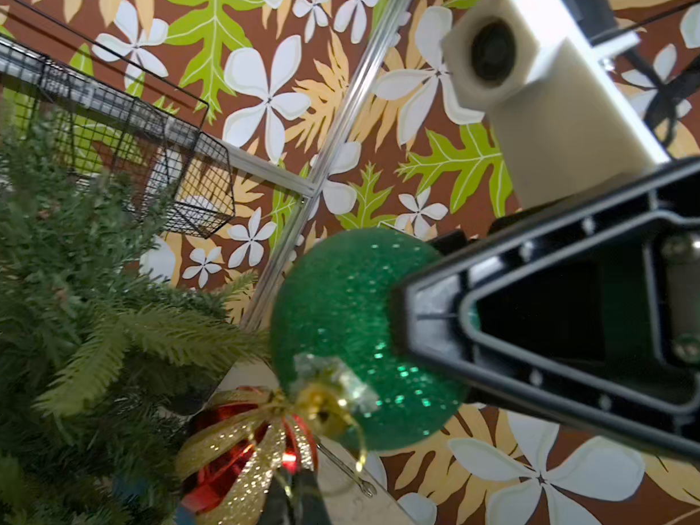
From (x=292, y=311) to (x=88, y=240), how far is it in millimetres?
127

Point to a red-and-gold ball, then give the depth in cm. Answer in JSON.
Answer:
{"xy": [245, 465], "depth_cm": 17.1}

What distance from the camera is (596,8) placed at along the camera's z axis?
14.5cm

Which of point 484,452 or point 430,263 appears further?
point 484,452

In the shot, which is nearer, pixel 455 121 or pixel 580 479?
pixel 580 479

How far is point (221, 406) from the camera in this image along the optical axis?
194 millimetres

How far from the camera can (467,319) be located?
0.275 feet

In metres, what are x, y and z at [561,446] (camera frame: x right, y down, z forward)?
(0.331, 0.277, 0.663)

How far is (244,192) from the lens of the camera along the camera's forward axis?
2.520 feet

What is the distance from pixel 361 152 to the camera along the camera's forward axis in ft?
2.906

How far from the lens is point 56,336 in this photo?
0.491ft

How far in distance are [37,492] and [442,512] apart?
73.2 cm

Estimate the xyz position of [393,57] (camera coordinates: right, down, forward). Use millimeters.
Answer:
(86, -415, 868)

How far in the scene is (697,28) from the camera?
63.2 cm

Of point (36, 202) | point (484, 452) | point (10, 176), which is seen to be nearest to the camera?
point (36, 202)

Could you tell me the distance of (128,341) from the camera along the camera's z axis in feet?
0.526

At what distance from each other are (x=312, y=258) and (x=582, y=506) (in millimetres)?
745

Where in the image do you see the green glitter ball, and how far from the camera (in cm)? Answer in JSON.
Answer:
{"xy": [339, 329], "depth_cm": 8.6}

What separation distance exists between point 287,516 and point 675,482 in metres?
0.735
